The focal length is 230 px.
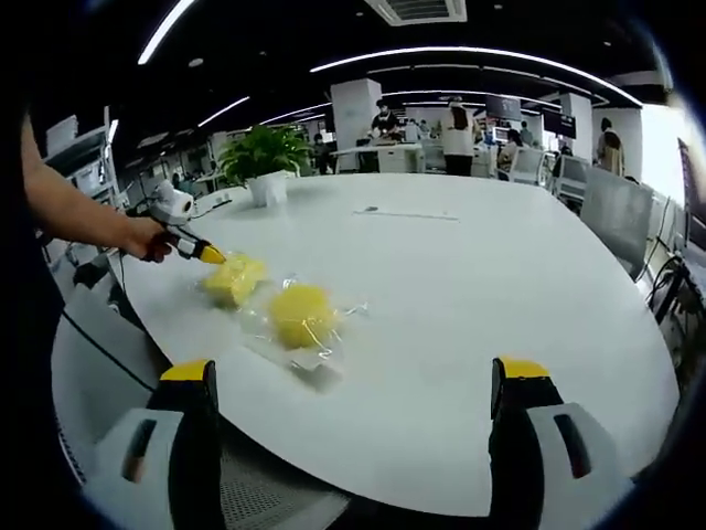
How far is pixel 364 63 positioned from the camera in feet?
11.258

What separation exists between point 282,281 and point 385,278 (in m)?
0.172

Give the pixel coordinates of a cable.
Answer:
(99, 347)

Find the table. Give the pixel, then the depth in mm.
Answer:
[474, 298], 287 mm

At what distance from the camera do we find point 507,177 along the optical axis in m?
1.953

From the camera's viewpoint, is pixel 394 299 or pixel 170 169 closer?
pixel 394 299

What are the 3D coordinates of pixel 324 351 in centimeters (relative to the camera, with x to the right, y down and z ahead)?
(-3.3, 10.1, 24.5)

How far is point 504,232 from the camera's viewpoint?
44.4 centimetres

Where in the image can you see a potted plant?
(265, 155)

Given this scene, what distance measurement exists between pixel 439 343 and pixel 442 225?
0.340m

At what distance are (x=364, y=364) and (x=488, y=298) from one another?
0.626 feet

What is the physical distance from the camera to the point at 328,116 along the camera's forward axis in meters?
5.024

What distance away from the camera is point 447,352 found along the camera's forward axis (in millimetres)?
222

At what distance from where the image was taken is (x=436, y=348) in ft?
0.756

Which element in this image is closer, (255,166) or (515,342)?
(515,342)

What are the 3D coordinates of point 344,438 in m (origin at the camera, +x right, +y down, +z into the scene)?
(-0.008, 0.152, 0.156)

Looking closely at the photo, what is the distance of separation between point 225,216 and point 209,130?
6176 mm

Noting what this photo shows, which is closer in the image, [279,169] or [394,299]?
[394,299]

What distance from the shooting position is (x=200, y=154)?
4.790 metres

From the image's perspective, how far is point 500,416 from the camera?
0.060 m
